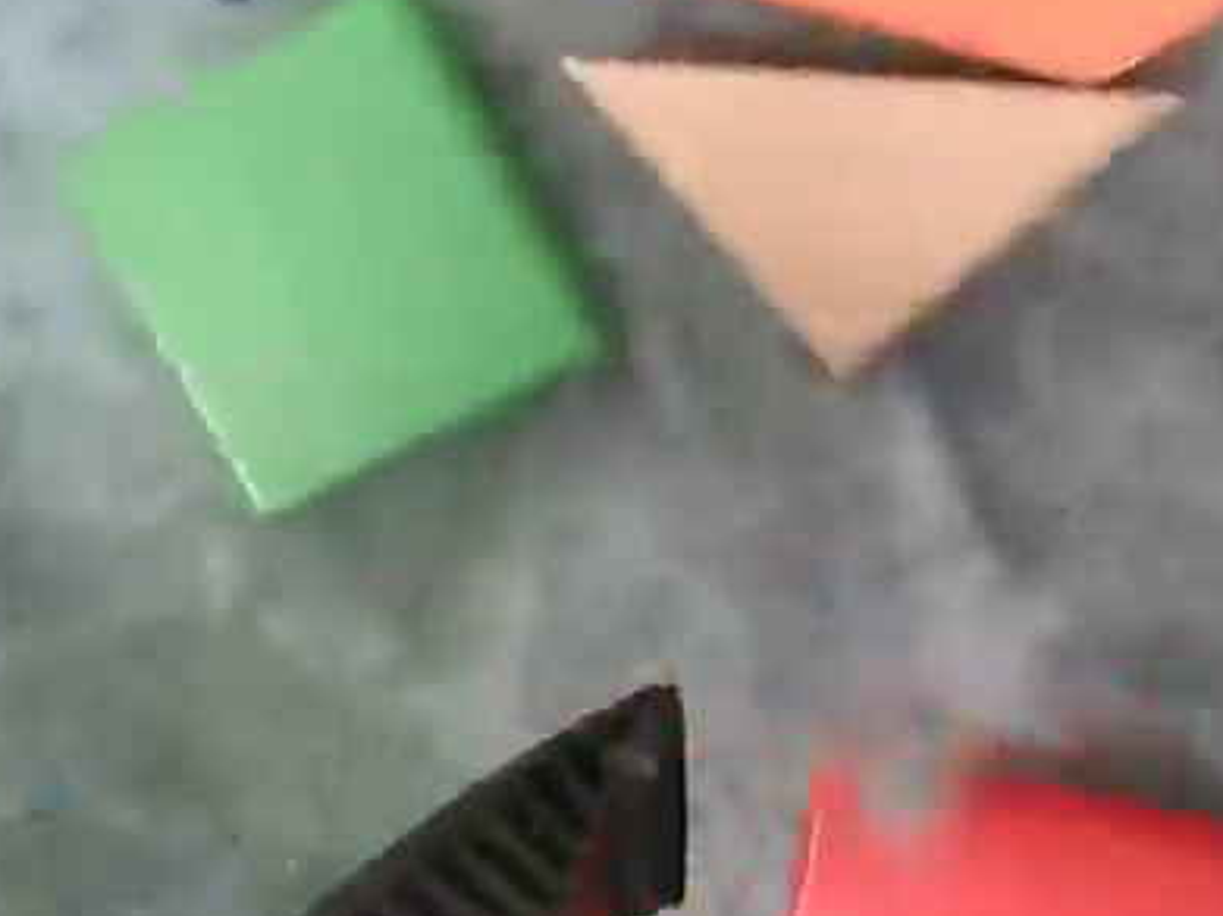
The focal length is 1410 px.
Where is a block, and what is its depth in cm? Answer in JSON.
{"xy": [324, 233], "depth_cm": 11.8}
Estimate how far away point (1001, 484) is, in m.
0.124
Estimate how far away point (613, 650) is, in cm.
13.3
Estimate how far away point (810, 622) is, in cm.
12.9
